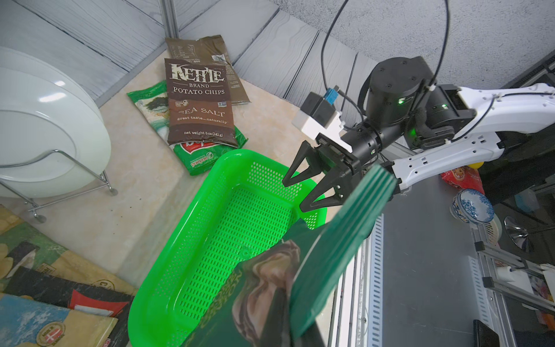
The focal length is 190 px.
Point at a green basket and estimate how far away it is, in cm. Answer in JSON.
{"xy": [243, 210], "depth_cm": 47.7}
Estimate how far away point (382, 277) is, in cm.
51.8
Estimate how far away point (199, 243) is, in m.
0.41
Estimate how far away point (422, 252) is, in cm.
59.1
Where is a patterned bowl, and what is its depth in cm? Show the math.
Pixel: (471, 207)
Edges: (467, 222), (480, 192)
Apparent size = sqrt((480 - 467)^2 + (222 - 192)^2) = 33 px
Actual size ≈ 11.8 cm
Distance = focal length * actual size / apparent size = 190 * 11.8 / 33 = 67.9 cm
